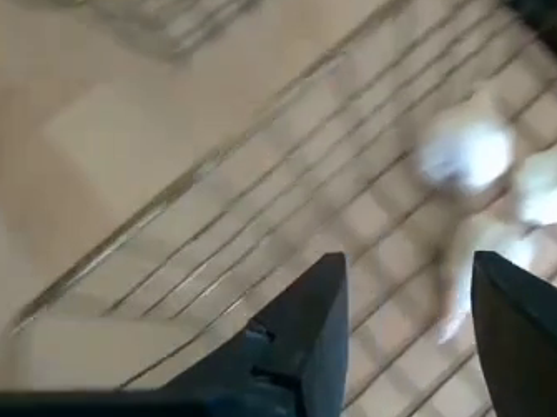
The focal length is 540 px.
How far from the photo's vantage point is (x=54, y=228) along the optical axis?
11.84 inches

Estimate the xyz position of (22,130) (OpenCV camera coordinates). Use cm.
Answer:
(-13.6, -4.3, 31.0)

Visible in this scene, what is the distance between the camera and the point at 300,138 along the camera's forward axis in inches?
11.59

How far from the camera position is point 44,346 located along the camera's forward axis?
293mm

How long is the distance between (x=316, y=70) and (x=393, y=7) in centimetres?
5.8

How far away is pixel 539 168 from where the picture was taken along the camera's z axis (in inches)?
10.50

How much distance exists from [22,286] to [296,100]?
172 mm

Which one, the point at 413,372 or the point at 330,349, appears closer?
the point at 330,349

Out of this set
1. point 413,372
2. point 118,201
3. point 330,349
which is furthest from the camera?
point 118,201

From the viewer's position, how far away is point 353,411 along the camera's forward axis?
273 millimetres

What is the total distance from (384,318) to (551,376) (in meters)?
0.214

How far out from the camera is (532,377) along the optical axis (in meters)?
0.072

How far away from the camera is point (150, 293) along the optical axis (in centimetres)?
29.1

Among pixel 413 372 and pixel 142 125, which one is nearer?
pixel 413 372

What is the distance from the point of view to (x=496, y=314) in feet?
0.280

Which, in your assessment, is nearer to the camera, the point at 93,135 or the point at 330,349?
the point at 330,349

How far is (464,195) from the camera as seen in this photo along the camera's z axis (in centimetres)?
28.1

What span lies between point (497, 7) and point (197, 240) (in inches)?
8.36

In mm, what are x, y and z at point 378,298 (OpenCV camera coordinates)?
(53, 47, 279)

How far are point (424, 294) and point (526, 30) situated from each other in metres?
0.159

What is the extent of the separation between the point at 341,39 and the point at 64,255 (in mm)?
189

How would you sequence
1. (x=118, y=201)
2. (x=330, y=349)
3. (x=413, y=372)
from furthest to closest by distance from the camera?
(x=118, y=201) > (x=413, y=372) > (x=330, y=349)

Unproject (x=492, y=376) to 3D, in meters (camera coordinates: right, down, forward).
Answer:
(0.036, 0.029, 0.088)
